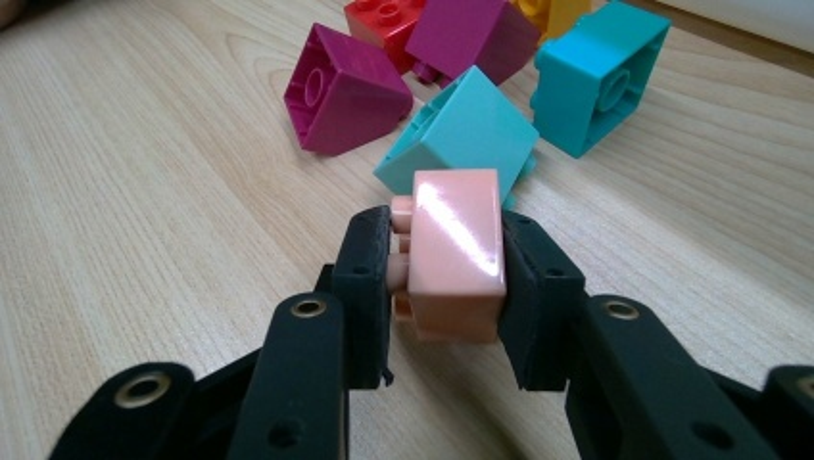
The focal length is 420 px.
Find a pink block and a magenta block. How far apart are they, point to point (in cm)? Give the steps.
Pink block: at (455, 252), depth ≈ 7.8 cm
Magenta block: at (340, 91), depth ≈ 12.9 cm
Difference across the image ≈ 5.6 cm
Depth difference = 12.9 - 7.8 = 5.1 cm
Distance = √(difference across the image² + depth difference²) = √(5.6² + 5.1²) = 7.6 cm
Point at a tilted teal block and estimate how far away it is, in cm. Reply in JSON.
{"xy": [461, 135], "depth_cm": 10.9}
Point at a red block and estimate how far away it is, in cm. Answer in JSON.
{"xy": [390, 22], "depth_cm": 15.5}
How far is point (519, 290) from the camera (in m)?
0.073
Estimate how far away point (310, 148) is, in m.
0.142
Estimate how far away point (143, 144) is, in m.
0.171
